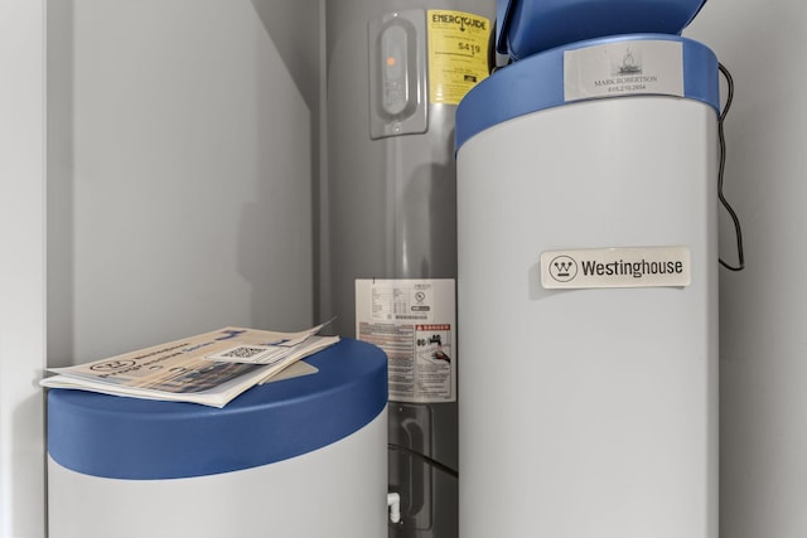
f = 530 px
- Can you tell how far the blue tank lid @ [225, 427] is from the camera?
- The blue tank lid @ [225, 427] sits about 0.546 meters away.
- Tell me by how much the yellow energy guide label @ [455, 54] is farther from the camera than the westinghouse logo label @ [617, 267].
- The yellow energy guide label @ [455, 54] sits 0.354 meters further back.
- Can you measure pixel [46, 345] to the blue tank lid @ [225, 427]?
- About 0.280 meters, straight-line.
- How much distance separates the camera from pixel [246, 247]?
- I'd say 1.061 meters.
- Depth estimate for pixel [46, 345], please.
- 0.649 meters, roughly.
